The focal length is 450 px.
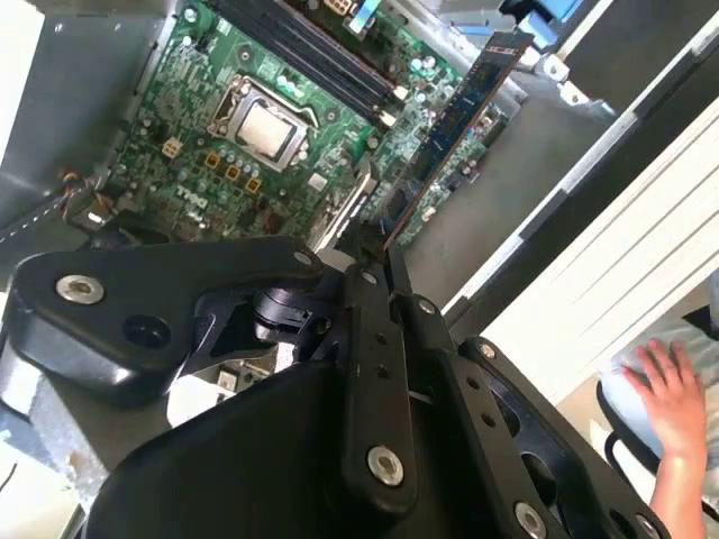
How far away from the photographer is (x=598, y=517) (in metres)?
0.076

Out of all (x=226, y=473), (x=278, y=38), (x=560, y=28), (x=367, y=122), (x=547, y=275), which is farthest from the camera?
(x=367, y=122)

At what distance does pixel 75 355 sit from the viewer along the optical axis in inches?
2.50

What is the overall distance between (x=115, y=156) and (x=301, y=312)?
0.330 meters

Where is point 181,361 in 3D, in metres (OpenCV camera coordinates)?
(-0.027, 0.014, 0.069)

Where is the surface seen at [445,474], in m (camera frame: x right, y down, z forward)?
(0.015, 0.035, 0.074)

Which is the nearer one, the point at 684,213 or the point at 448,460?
the point at 448,460

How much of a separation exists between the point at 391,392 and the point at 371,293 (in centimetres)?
3.9

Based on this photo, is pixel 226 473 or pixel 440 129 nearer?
pixel 226 473

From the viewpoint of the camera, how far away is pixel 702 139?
1.258 ft

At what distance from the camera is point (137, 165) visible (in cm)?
36.0

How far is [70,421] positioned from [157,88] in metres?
0.333

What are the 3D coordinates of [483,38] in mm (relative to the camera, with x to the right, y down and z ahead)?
(77, -140, 269)

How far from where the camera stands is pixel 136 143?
352 millimetres

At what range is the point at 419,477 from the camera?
71 millimetres

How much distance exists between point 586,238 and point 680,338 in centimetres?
75.6

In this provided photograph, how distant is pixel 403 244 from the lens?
1.331 feet

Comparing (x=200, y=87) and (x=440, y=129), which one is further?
(x=200, y=87)

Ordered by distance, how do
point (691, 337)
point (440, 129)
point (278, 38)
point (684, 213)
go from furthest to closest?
point (691, 337)
point (684, 213)
point (278, 38)
point (440, 129)

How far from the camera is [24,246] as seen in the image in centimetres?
27.1

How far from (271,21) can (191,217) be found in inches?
6.72

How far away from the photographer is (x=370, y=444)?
0.213ft

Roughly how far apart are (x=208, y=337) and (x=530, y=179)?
25.7cm
